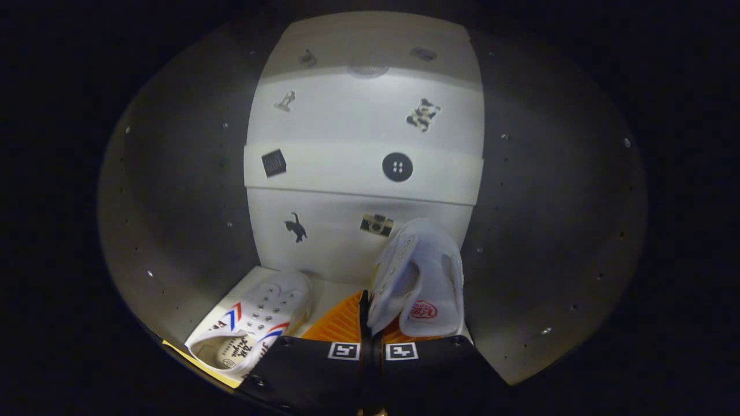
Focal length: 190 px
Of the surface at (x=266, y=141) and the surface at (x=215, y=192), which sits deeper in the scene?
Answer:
The surface at (x=266, y=141).
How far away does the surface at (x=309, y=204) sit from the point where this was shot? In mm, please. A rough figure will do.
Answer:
Roughly 244 mm.
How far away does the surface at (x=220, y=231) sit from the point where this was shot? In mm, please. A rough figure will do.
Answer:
Roughly 190 mm.
